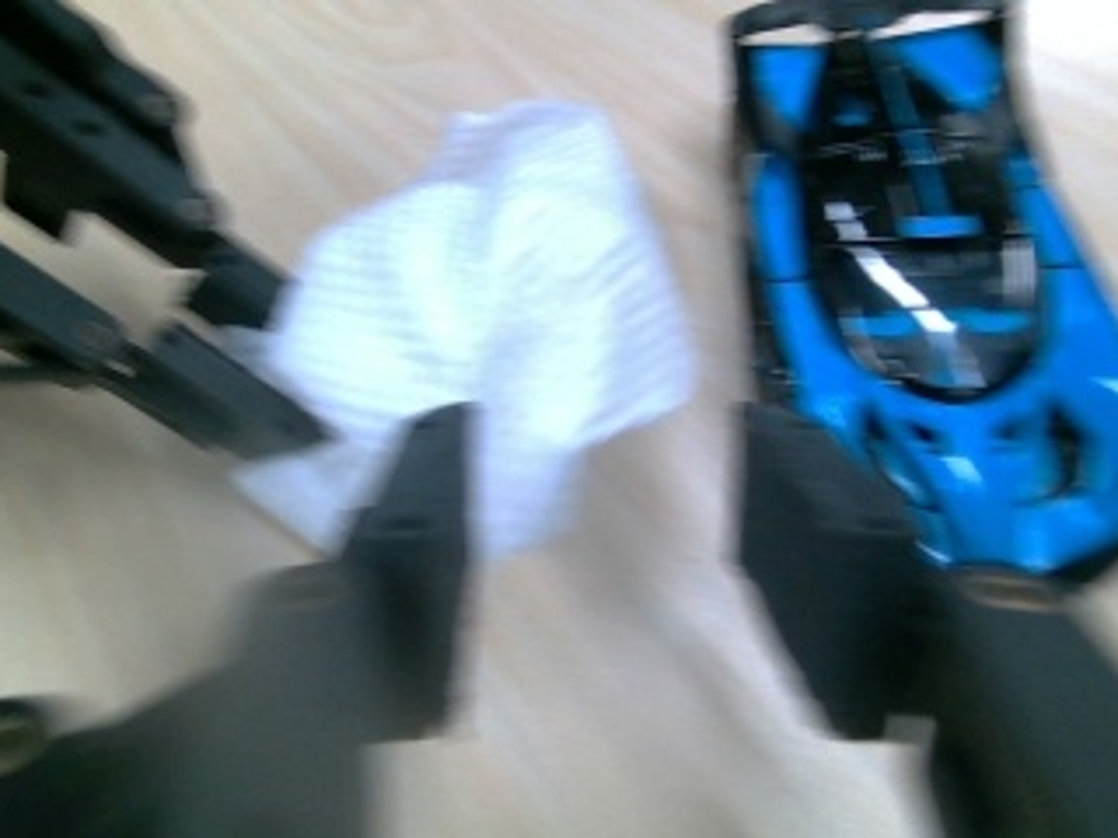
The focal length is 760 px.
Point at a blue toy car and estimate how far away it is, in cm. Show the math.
Position in the image: (945, 343)
Opposite edges: (755, 357), (1066, 231)
Apparent size = √((1066 - 755)² + (357 - 231)²) = 336 px
Actual size ≈ 6.8 cm
Distance = focal length · actual size / apparent size = 760 · 6.8 / 336 = 15.4 cm
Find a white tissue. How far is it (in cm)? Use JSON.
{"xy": [483, 295], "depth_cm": 13.4}
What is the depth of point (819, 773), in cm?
12.6
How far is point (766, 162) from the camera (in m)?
0.170
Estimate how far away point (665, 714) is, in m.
0.134
